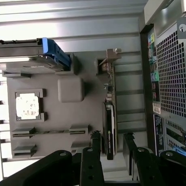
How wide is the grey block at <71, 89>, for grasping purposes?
About 3 cm across.
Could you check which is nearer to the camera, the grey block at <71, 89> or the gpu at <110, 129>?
Should be the grey block.
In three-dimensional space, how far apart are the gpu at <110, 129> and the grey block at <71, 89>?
10 cm
